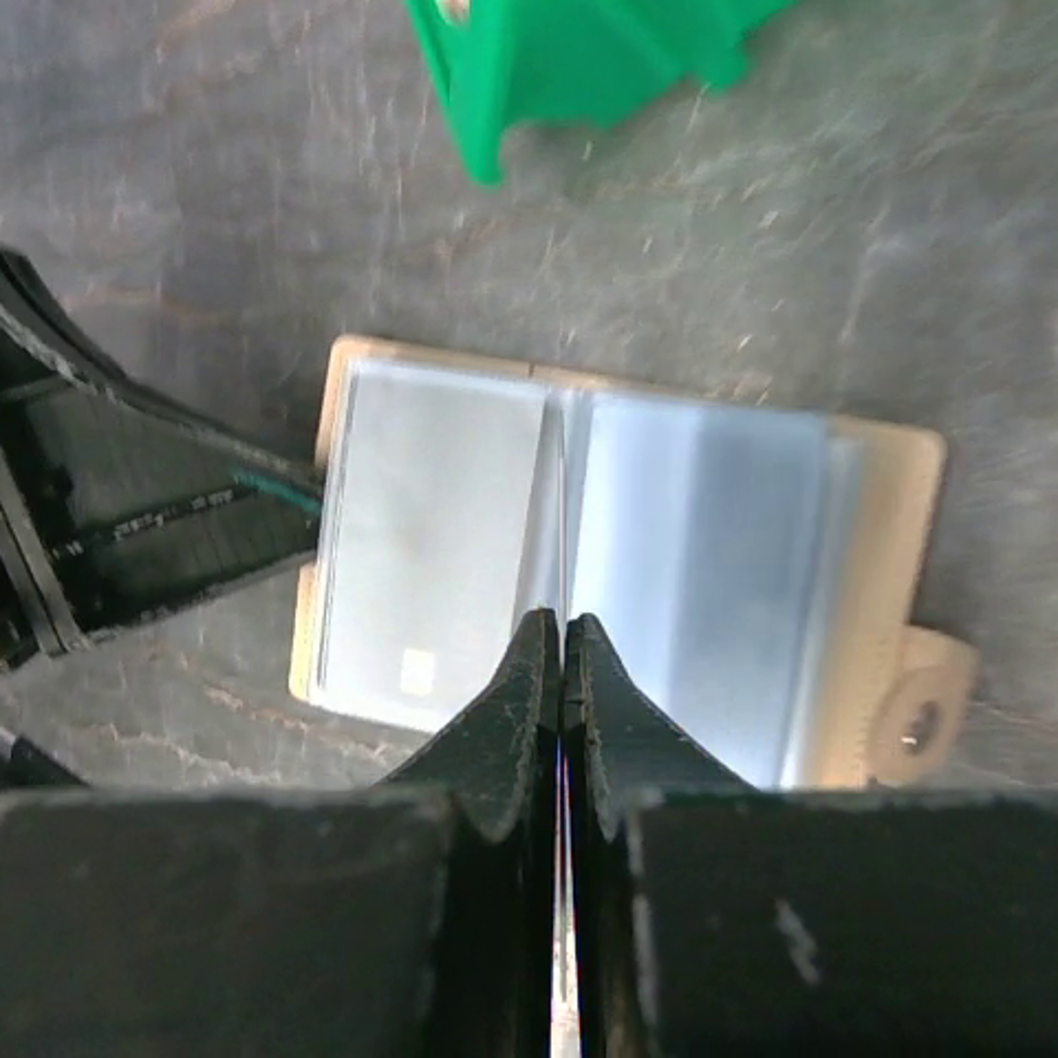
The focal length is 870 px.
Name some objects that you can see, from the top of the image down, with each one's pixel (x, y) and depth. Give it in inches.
- green plastic object: [494, 65]; 6.1 in
- wooden board: [893, 695]; 7.3 in

